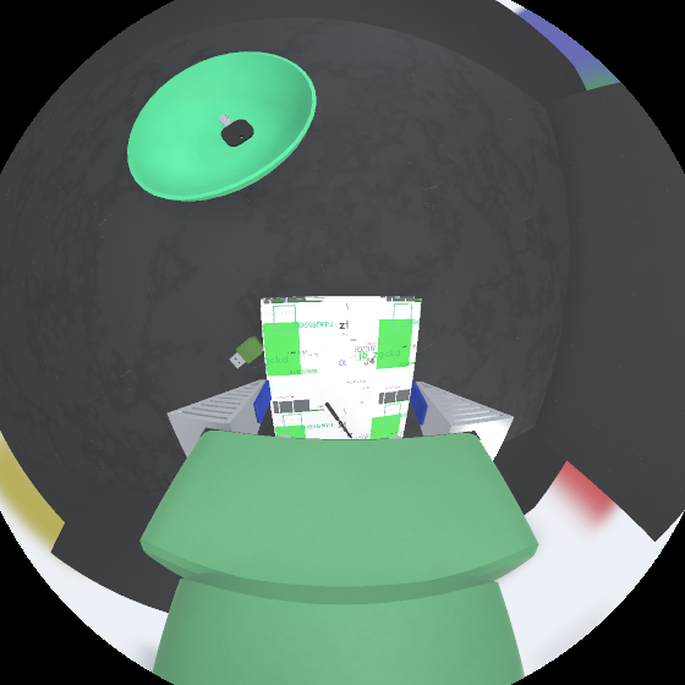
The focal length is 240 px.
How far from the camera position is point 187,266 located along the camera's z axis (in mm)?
177

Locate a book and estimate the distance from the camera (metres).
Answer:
[340,363], 0.219 metres

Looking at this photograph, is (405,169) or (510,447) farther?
(510,447)

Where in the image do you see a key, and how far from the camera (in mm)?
(235, 131), 139 mm

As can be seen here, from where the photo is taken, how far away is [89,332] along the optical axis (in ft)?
0.53

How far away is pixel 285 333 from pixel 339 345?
0.05 meters

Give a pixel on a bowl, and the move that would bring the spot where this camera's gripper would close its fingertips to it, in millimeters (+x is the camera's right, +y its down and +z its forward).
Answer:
[201, 138], offset (-132, -216, 18)

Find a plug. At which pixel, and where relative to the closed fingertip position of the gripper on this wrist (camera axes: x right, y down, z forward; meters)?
(247, 351), offset (-0.086, -0.016, 0.088)

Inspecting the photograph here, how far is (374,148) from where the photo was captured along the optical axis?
0.18 m

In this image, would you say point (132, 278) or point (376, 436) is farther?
point (376, 436)

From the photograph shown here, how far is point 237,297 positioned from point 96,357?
20.9cm

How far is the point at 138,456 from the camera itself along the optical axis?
0.22 meters

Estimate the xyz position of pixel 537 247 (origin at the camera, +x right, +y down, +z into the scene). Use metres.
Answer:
(0.288, -0.140, 0.247)

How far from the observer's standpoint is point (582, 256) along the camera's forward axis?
0.785 feet

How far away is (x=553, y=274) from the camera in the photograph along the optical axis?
0.27 m

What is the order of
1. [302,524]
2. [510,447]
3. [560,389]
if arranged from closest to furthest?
[302,524] → [560,389] → [510,447]

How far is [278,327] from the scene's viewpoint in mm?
197

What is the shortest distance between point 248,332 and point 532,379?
0.45 m

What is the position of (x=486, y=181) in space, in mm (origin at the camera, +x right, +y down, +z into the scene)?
(175, -196, 205)

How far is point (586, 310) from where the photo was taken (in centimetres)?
25.2

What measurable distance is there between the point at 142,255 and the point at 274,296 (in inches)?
5.76
